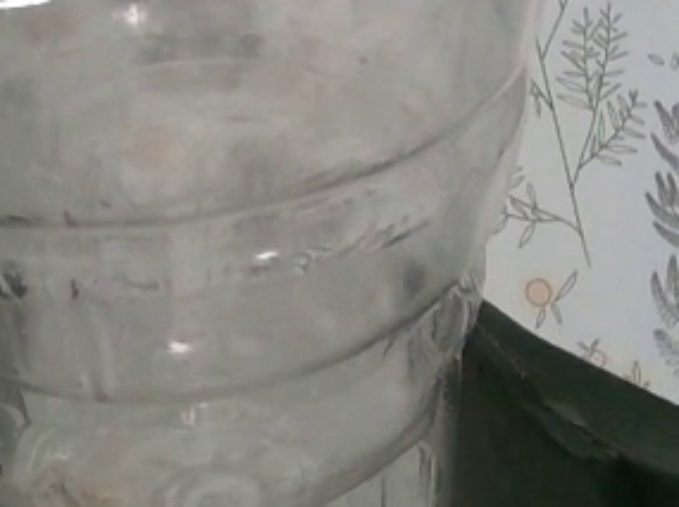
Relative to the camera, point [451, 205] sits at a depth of 11.9 inches.
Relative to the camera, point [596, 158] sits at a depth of 12.5 inches.
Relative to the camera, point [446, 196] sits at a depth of 11.8 inches.
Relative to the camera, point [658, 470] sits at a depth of 2.8 inches.
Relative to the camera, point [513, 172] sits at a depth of 12.7 inches.
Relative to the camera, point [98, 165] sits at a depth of 13.1 inches.
